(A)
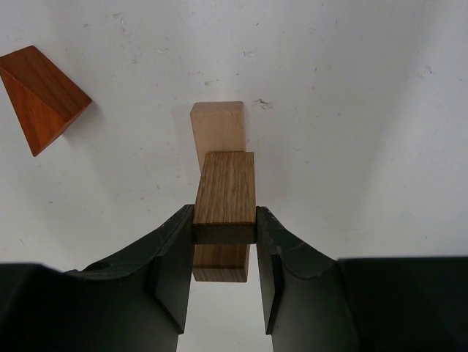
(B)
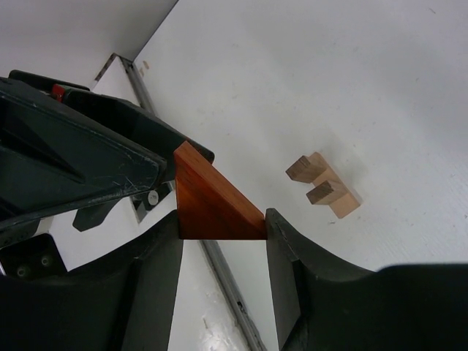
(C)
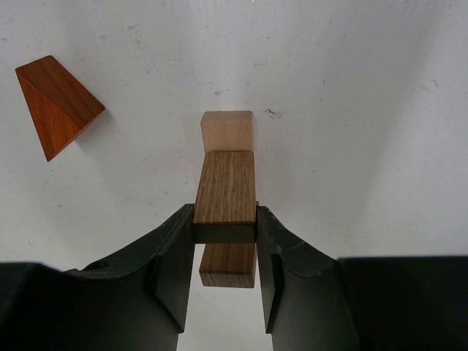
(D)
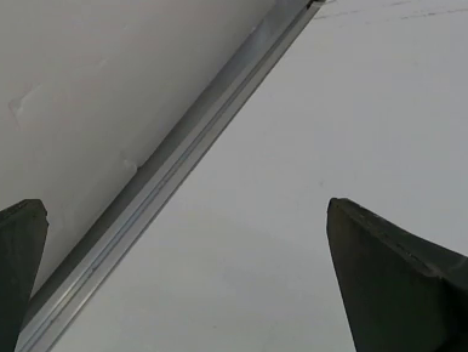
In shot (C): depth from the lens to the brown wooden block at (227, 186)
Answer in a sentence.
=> That's 0.147 m.
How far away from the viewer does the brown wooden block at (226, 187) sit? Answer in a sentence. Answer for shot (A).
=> I'd estimate 0.147 m.
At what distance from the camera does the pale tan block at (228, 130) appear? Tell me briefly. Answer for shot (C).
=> Roughly 0.169 m.
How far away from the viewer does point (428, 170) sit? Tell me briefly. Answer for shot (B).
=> About 0.325 m.
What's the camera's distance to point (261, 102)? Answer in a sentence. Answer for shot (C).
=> I'd say 0.170 m.
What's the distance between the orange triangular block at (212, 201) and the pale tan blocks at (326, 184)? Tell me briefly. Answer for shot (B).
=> Roughly 0.217 m.
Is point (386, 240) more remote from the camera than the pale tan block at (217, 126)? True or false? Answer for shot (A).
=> true
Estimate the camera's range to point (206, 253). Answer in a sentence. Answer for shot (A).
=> It's roughly 0.154 m from the lens.
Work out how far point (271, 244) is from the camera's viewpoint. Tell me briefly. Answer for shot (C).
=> About 0.091 m from the camera.
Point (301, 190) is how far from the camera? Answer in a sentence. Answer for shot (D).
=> I'd say 0.371 m.
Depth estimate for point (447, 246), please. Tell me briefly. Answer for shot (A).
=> Looks like 0.228 m.
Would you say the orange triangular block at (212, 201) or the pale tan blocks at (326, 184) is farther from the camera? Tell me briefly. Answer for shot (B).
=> Looks like the pale tan blocks.
